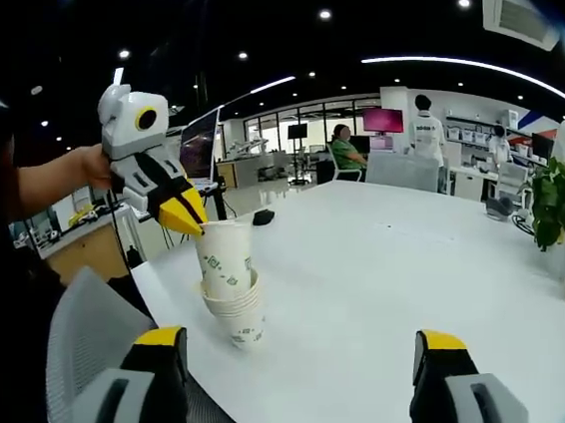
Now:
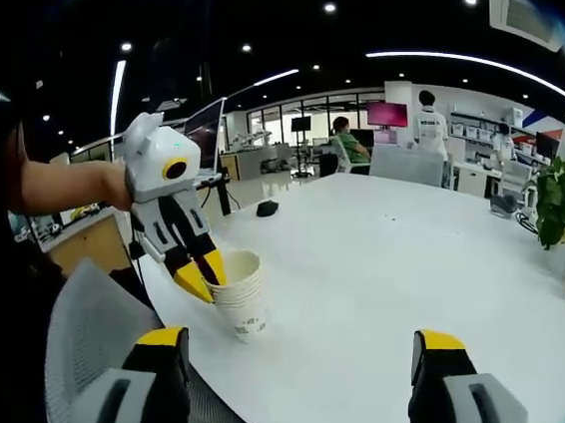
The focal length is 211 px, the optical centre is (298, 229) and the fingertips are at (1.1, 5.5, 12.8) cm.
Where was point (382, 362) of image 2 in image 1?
[380, 367]
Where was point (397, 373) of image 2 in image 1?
[396, 378]
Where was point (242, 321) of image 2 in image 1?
[238, 330]
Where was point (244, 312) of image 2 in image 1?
[240, 322]
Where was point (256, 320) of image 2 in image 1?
[251, 330]
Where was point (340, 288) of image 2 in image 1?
[337, 296]
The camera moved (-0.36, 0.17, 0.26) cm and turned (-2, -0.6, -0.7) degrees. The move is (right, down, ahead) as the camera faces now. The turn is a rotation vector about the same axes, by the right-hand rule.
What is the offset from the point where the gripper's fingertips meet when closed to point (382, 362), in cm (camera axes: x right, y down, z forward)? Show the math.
Same point in image 1: (380, 367)
Lens distortion: too large to triangulate
Estimated depth ≈ 20.5 cm
Right of the camera ≈ 10.2 cm
Down from the camera ≈ 16.3 cm
Offset = (right, down, depth) - fingertips = (10.2, 16.3, 20.5) - (1.1, 5.5, 12.8) = (9.1, 10.8, 7.7) cm
Would closing now pinch that exact spot? no
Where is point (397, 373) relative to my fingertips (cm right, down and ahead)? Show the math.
Same point in image 1: (396, 378)
Lens distortion: too large to triangulate
Estimated depth ≈ 18.6 cm
Right of the camera ≈ 11.7 cm
Down from the camera ≈ 17.1 cm
Offset = (right, down, depth) - fingertips = (11.7, 17.1, 18.6) - (1.1, 5.5, 12.8) = (10.6, 11.6, 5.8) cm
Would closing now pinch that exact spot? no
